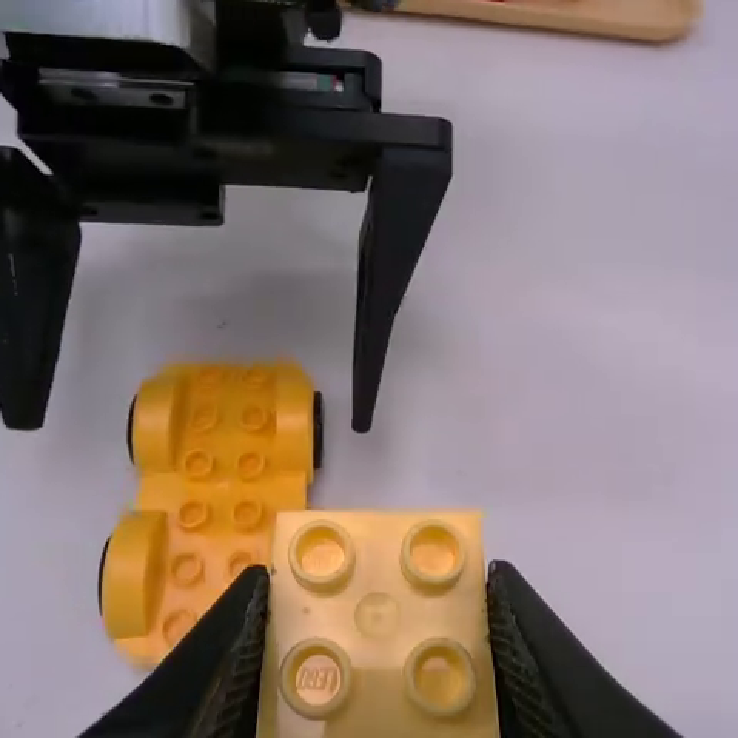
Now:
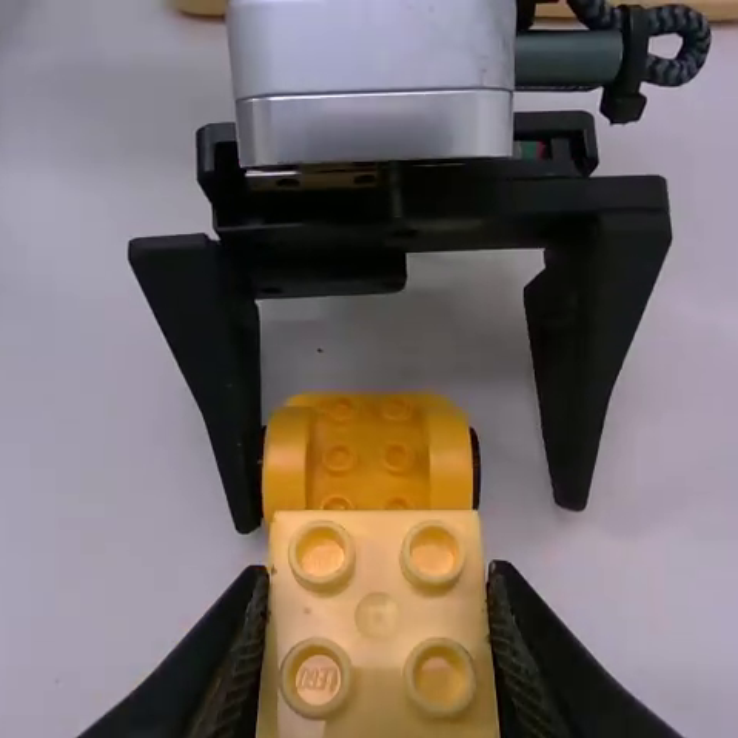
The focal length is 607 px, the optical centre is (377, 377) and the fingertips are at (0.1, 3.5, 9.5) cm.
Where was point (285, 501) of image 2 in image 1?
[153, 457]
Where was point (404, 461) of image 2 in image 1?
[257, 420]
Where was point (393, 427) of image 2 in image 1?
[249, 391]
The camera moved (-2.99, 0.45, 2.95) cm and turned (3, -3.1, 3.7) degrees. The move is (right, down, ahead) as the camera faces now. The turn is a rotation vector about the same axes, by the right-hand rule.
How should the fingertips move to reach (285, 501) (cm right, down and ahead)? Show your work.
In image 1: (153, 457)
Lens distortion: small
With the camera's turn undone = (153, 457) rotated by (-3, 3.1, -3.7) degrees = (194, 501)
Shift in x = 194 − 285 = -91 px
Pixels from centre = 194 − 377 = -183 px
Depth = (focal length × move right − pixels from centre × move ahead) / shift = (607 × (-2.99) − (-183) × 2.95) / (-91) = (-1814.93 − (-539.85)) / (-91) = -1275.08 / (-91) = 14.0 cm
Right of the camera = (x − centre x) × depth / focal length = (285 − 377) × 14.0 / 607 = -2.1 cm
Down from the camera = (y − centre y) × depth / focal length = (501 − 377) × 14.0 / 607 = 2.9 cm
Offset = (right, down, depth) − fingertips = (-2.1, 2.9, 14.0) − (0.1, 3.5, 9.5) = (-2.2, -0.6, 4.5) cm
Between the fingers? no
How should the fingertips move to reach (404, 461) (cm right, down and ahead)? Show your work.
In image 1: (257, 420)
Lens distortion: small
With the camera's turn undone = (257, 420) rotated by (-3, 3.1, -3.7) degrees = (294, 458)
Shift in x = 294 − 404 = -110 px
Pixels from centre = 294 − 377 = -83 px
Depth = (focal length × move right − pixels from centre × move ahead) / shift = (607 × (-2.99) − (-83) × 2.95) / (-110) = (-1814.93 − (-244.85)) / (-110) = -1570.08 / (-110) = 14.3 cm
Right of the camera = (x − centre x) × depth / focal length = (404 − 377) × 14.3 / 607 = 0.6 cm
Down from the camera = (y − centre y) × depth / focal length = (461 − 377) × 14.3 / 607 = 2.0 cm
Offset = (right, down, depth) − fingertips = (0.6, 2.0, 14.3) − (0.1, 3.5, 9.5) = (0.5, -1.5, 4.8) cm
Between the fingers? no
